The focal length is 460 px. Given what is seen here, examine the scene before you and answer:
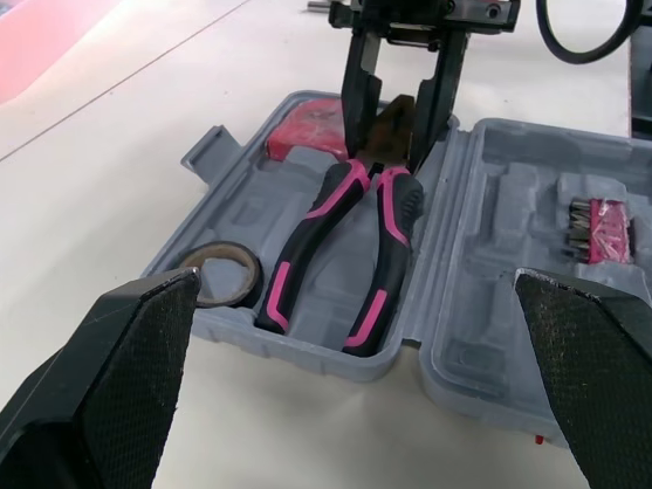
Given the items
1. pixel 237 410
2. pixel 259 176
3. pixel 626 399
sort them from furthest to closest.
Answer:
pixel 259 176, pixel 237 410, pixel 626 399

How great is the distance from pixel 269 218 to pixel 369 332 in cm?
9.4

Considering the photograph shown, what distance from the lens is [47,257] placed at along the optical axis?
24.6cm

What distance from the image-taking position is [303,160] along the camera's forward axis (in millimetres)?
280

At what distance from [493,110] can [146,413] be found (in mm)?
331

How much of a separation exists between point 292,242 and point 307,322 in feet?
0.13

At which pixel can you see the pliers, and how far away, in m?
(392,220), 0.217 m

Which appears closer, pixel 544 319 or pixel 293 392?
pixel 544 319

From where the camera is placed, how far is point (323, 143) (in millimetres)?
285

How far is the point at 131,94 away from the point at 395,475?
0.35 meters

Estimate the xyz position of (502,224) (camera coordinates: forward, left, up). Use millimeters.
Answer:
(240, -91, 11)

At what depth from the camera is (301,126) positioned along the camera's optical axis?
0.30 meters

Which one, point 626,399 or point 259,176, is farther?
point 259,176

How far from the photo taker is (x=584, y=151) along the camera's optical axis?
28.3 cm

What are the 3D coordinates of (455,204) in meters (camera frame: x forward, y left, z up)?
(0.245, -0.068, 0.021)

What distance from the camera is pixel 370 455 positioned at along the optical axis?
0.17 meters

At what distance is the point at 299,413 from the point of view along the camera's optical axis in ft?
0.59

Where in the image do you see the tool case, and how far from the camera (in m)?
[492,308], 0.208 m

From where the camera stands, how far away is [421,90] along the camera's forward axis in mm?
227
